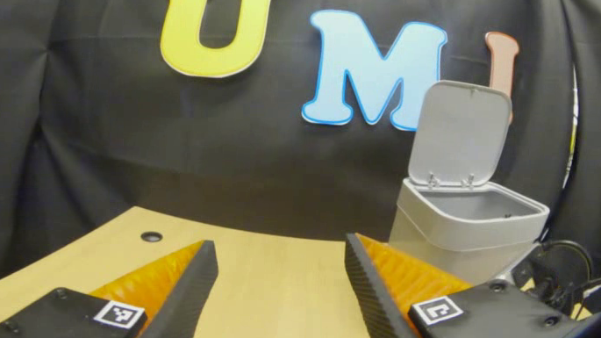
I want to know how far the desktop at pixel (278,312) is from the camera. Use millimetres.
474 millimetres.

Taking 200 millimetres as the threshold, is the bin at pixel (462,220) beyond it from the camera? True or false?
True.

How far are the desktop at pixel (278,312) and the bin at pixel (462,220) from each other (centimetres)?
37.0 centimetres.

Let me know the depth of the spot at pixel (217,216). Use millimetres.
797 millimetres.

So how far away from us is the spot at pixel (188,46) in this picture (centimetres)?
64.8 centimetres.

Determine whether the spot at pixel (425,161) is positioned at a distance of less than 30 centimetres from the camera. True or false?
False.

